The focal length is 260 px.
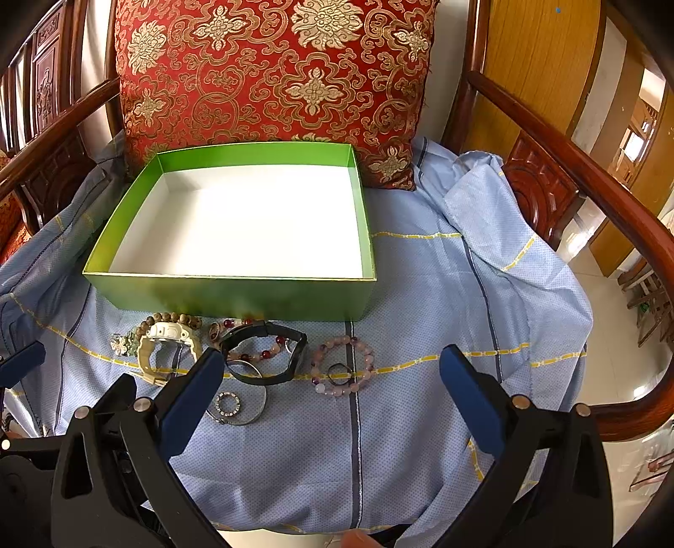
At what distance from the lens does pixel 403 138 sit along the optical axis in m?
0.31

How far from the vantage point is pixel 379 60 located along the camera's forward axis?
0.21 metres

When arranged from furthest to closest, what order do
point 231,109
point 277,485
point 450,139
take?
point 450,139
point 231,109
point 277,485

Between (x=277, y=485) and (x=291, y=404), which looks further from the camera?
(x=291, y=404)

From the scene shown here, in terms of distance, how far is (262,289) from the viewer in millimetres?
188

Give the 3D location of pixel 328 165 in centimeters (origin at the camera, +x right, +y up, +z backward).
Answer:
(-0.6, 14.3, -31.8)

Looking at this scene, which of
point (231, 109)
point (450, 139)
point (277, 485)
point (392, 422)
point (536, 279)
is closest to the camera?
point (277, 485)

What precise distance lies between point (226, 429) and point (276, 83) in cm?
34.4

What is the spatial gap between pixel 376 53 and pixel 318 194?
20.0cm

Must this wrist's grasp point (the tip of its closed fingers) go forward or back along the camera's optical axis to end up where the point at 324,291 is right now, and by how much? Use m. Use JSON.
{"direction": "forward", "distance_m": 0.064}

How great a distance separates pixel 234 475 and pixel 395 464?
12.8cm

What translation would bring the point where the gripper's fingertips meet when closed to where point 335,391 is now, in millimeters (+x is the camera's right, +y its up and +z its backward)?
(1, -61, -73)

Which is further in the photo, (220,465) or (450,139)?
(450,139)

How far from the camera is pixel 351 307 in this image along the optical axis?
21.5cm

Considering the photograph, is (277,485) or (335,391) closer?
(277,485)

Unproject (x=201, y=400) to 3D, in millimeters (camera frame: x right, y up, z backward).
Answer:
(-50, -48, -82)

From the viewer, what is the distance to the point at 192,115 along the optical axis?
0.799ft

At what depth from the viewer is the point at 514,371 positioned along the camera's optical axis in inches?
8.08

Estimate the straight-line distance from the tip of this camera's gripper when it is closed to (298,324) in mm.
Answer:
112

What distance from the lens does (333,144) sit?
0.29 metres

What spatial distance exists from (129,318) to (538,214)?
46.9 centimetres

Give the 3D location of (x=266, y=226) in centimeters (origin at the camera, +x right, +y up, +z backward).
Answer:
(-8.0, 5.7, -29.9)

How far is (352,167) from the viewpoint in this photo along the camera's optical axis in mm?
289

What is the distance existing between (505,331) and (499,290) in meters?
0.05

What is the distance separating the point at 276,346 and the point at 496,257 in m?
0.26

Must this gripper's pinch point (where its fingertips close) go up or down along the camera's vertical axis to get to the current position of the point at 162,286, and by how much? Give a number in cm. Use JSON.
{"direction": "up", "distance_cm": 2.7}

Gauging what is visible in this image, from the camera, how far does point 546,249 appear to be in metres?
0.20
